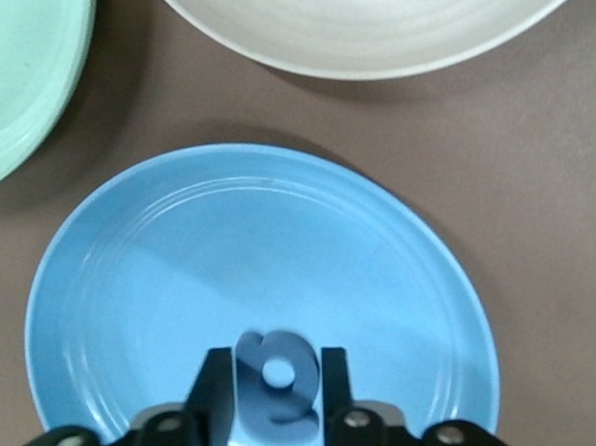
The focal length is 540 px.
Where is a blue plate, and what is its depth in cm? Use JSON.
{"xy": [211, 245], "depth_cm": 23.2}
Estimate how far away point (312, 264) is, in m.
0.226
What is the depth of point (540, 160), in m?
0.211
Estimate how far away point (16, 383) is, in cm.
27.0
